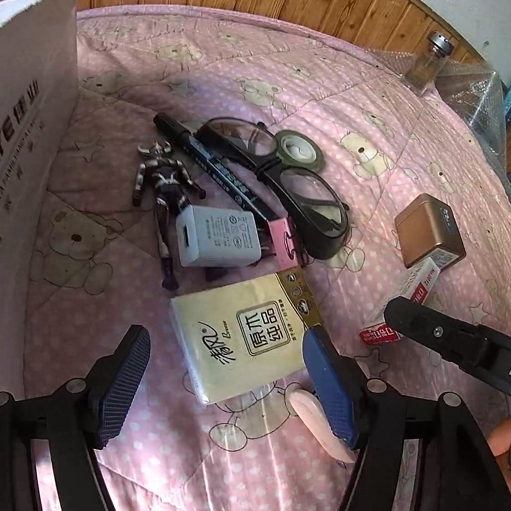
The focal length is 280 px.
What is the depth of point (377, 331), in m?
0.157
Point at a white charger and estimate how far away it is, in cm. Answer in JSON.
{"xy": [214, 238], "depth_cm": 14.7}
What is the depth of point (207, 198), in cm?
19.1
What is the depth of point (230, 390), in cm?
12.0
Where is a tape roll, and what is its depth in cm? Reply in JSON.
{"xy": [295, 149], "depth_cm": 23.8}
